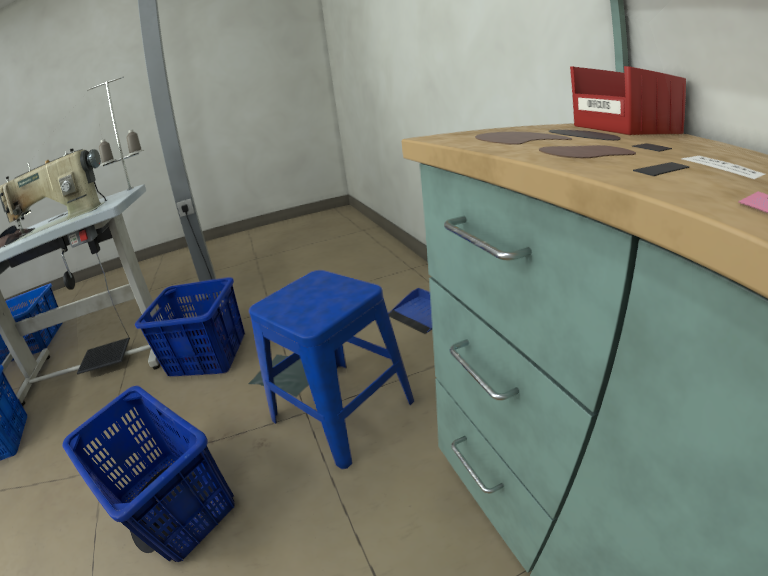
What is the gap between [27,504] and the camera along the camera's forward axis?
2.778ft

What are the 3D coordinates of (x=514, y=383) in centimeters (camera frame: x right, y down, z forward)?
(18.7, 13.7, 53.0)

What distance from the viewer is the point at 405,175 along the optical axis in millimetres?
2194

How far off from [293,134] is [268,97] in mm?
392

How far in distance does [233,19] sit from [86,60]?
128.4cm

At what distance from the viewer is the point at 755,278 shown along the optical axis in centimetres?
16.9

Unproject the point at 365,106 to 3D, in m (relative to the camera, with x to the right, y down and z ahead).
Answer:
(-0.126, -1.234, 2.470)

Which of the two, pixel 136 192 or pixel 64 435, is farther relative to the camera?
pixel 136 192

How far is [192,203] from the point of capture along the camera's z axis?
6.401 feet

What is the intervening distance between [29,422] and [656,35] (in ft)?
8.733

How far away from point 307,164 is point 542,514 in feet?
10.568

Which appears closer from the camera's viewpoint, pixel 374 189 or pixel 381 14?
pixel 381 14

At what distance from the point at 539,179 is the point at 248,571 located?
3.395 ft

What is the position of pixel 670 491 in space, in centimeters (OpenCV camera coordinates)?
(28.0, 19.9, 27.4)

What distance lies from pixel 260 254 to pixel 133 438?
6.013 ft

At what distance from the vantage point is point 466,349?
2.154 ft

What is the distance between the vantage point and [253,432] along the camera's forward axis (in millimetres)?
1207

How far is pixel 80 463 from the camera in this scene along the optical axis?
731 millimetres

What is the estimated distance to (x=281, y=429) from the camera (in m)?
1.213

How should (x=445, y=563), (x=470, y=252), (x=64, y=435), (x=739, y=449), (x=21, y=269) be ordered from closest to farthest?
1. (x=739, y=449)
2. (x=470, y=252)
3. (x=445, y=563)
4. (x=64, y=435)
5. (x=21, y=269)

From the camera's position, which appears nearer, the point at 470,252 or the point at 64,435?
the point at 470,252

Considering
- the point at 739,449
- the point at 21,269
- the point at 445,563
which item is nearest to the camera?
the point at 739,449

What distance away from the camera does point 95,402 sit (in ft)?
4.500
